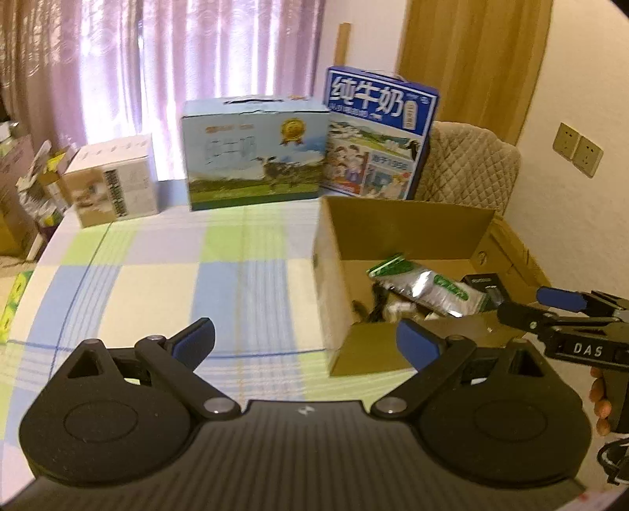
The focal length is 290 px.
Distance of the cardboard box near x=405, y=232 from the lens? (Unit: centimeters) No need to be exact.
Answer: 47 cm
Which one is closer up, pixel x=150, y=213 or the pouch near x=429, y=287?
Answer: the pouch near x=429, y=287
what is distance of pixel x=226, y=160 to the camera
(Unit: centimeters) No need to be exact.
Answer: 51 cm
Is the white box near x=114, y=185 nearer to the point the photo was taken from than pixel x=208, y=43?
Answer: yes
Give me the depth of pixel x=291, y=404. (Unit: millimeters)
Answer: 61 mm
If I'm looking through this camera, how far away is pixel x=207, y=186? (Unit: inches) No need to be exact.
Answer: 21 in
